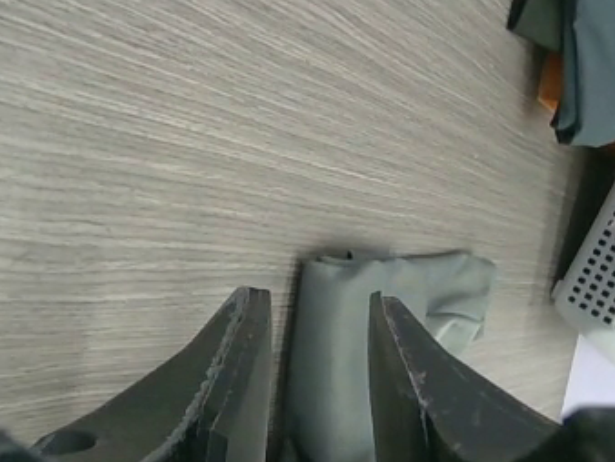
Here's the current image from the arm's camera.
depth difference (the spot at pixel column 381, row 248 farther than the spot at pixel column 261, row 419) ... 29.5cm.
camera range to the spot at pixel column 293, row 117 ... 33.0cm.
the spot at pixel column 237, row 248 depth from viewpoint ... 31.7cm.
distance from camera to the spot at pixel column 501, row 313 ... 60.9cm.
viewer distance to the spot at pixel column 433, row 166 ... 45.3cm.
